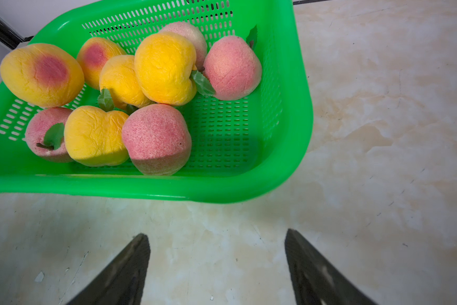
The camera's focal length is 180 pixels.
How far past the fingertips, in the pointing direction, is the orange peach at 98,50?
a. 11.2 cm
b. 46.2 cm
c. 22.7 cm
c
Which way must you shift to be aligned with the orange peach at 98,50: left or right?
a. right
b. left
b
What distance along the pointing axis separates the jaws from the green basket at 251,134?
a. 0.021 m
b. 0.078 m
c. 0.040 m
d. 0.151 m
d
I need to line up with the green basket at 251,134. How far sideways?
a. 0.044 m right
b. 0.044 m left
a
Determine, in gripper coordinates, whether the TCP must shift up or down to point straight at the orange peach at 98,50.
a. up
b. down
a
